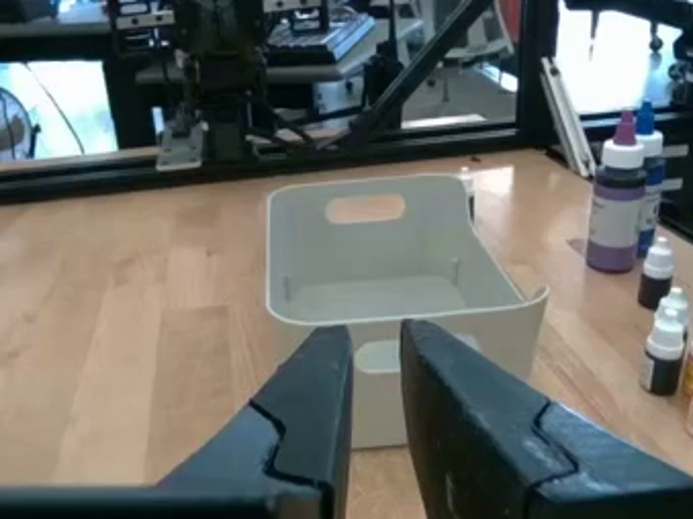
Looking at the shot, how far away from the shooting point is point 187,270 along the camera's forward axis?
55.9 centimetres

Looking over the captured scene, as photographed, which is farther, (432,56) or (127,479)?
(432,56)

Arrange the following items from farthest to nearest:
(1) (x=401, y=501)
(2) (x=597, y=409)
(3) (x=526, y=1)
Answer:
(3) (x=526, y=1)
(2) (x=597, y=409)
(1) (x=401, y=501)

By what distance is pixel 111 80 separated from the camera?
1117 mm

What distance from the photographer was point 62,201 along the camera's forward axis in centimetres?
73.0

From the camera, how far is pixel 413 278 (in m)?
0.50

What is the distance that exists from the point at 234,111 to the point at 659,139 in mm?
446

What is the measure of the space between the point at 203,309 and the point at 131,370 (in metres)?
0.08

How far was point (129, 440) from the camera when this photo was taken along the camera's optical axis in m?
0.37

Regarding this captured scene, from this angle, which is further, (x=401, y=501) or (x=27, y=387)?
(x=27, y=387)

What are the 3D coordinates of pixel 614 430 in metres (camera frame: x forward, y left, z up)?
(0.363, -0.141, -0.090)

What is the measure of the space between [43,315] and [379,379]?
305 millimetres

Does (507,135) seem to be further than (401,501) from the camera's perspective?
Yes

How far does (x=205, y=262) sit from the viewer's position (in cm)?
57.0

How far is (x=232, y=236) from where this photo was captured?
617 mm

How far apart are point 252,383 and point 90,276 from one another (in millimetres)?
222

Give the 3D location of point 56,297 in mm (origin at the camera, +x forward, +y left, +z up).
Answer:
(529, 238, -31)

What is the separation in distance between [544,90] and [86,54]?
794 mm

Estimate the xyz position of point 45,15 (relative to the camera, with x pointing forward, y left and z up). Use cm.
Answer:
(118.2, 56.4, 45.8)

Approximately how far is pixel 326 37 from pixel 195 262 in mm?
626

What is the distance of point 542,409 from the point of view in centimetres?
7.4

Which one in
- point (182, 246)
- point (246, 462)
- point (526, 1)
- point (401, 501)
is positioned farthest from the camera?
point (526, 1)

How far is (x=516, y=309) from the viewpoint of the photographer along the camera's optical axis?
0.31m
